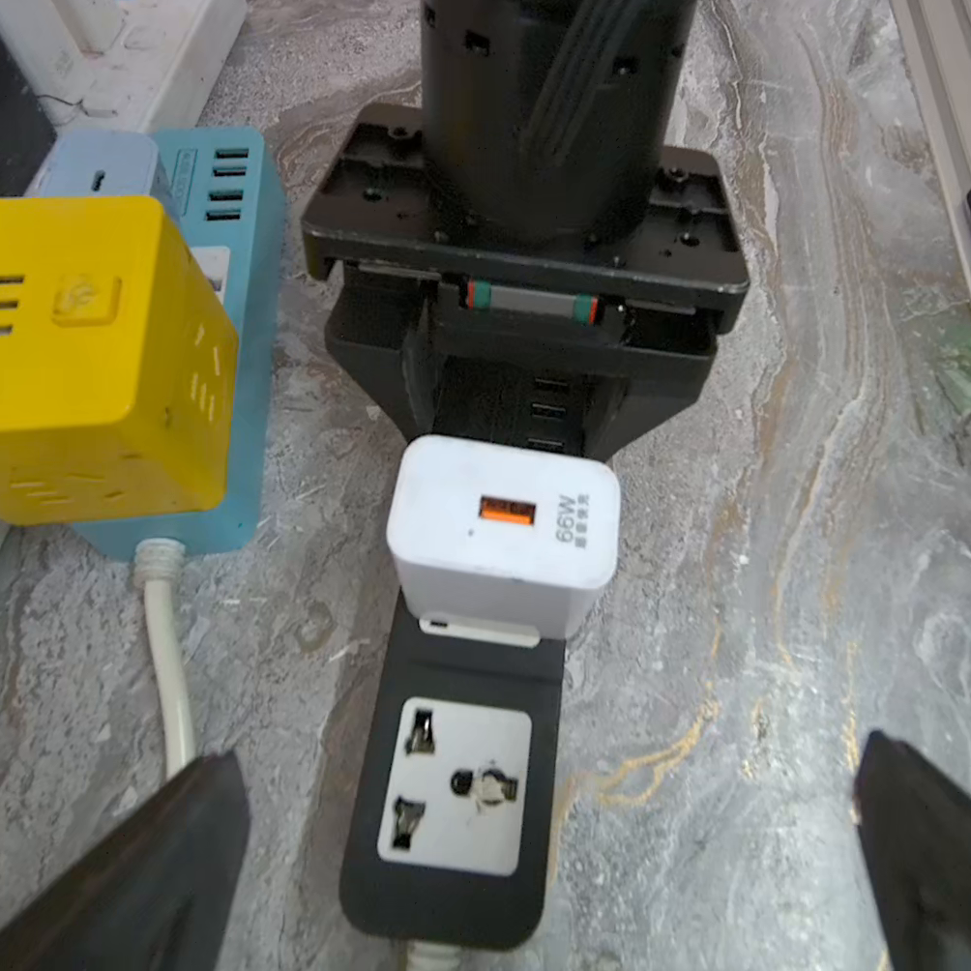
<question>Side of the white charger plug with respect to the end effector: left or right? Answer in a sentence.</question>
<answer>I'd say left.</answer>
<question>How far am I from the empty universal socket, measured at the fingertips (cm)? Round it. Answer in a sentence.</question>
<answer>It's 9 cm.</answer>
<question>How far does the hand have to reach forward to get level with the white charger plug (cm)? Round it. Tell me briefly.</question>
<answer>5 cm along the approach axis.</answer>
